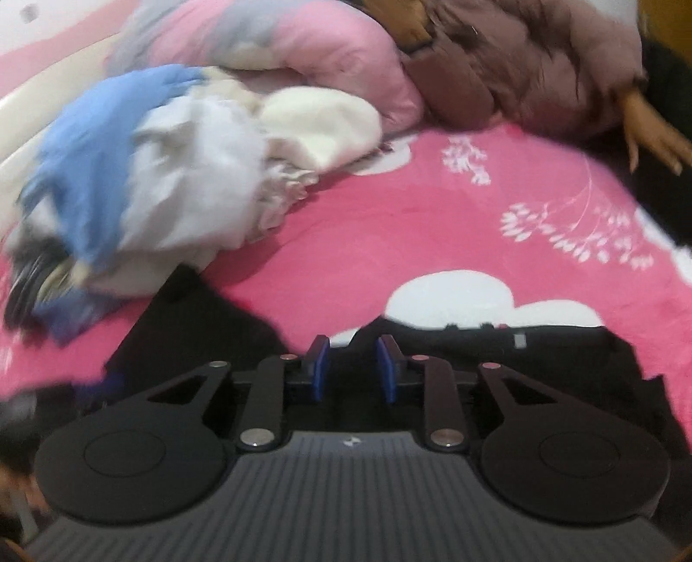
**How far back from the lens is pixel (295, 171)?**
0.341 metres

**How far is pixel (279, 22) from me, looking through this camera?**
0.349 metres

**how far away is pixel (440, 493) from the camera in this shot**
0.044 metres

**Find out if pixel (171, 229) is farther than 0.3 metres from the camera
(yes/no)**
no

